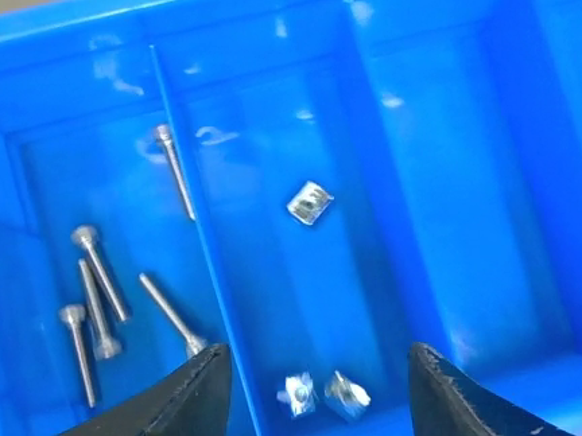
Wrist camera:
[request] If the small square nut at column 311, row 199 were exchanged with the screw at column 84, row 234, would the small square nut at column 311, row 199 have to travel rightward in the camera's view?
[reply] No
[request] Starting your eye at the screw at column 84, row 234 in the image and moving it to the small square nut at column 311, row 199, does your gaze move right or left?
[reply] Right
